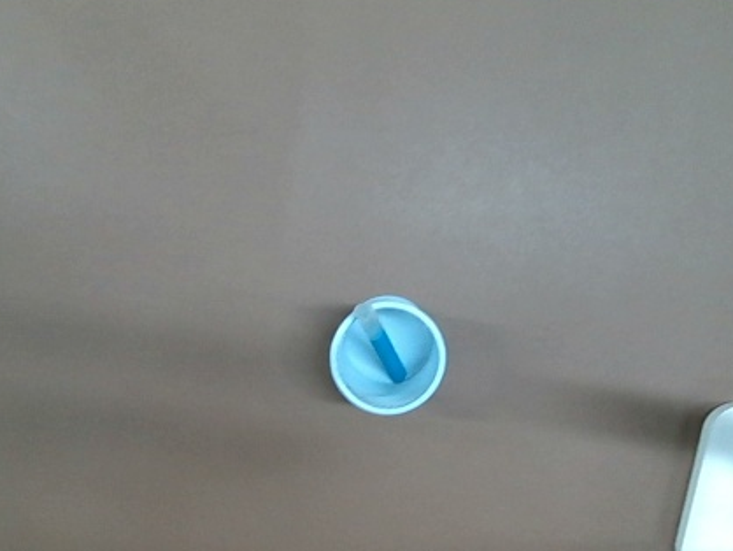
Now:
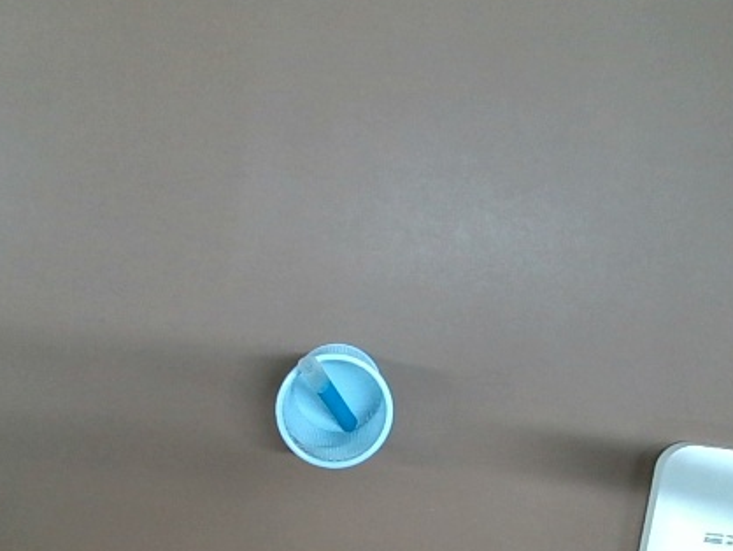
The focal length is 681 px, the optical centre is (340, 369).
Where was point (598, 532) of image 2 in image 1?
[644, 489]
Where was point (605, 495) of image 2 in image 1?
[652, 453]
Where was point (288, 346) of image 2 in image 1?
[342, 297]
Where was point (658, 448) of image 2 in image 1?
[707, 407]
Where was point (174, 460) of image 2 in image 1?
[227, 407]
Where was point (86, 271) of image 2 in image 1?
[146, 220]
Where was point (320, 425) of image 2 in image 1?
[370, 376]
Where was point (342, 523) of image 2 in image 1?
[389, 473]
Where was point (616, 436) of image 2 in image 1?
[665, 393]
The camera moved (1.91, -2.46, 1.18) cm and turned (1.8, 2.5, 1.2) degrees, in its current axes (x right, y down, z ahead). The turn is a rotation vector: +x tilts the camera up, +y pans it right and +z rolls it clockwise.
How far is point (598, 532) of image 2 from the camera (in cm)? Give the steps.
Same point in image 1: (644, 489)
Lens distortion: small
Corrected for the turn = (644, 489) rotated by (-1.8, -2.5, -1.2) degrees = (613, 503)
Disparity in y = 503 - 532 = -29 px
Pixels from centre = 503 - 369 = 134 px
Depth = (focal length * move down - pixels from centre * move ahead) / disparity = (681 * (-2.46) - 134 * 1.18) / (-29) = (-1675.26 - 158.12) / (-29) = -1833.38 / (-29) = 63.2 cm
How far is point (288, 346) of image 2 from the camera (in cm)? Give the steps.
Same point in image 1: (342, 297)
Lens distortion: small
Corrected for the turn = (342, 297) rotated by (-1.8, -2.5, -1.2) degrees = (311, 319)
Disparity in y = 319 - 346 = -27 px
Pixels from centre = 319 - 369 = -50 px
Depth = (focal length * move down - pixels from centre * move ahead) / disparity = (681 * (-2.46) - (-50) * 1.18) / (-27) = (-1675.26 - (-59)) / (-27) = -1616.26 / (-27) = 59.9 cm
